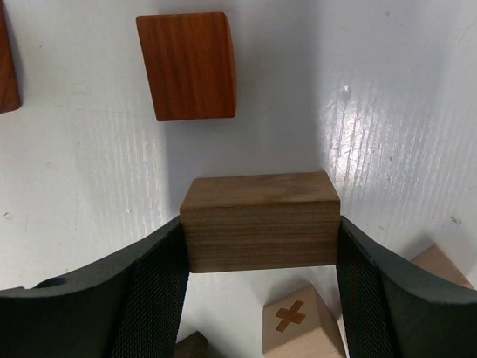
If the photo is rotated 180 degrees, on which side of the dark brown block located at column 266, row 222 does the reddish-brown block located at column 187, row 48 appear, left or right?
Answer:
right
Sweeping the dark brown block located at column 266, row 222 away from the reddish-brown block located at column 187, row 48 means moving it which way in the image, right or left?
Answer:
right
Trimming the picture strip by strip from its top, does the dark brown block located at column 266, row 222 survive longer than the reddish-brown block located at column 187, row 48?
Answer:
yes
